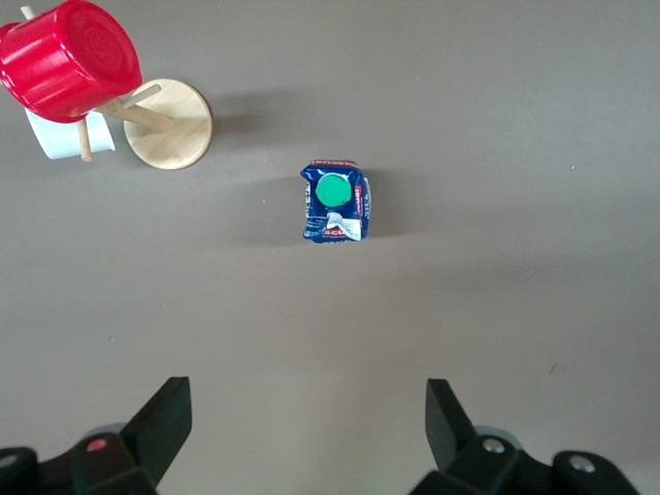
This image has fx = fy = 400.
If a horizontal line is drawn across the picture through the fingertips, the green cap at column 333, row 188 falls above it.
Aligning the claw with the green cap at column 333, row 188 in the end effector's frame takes 1.0 cm to the right and 10.4 cm up.
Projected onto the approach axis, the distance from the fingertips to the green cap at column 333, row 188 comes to 24.0 cm.
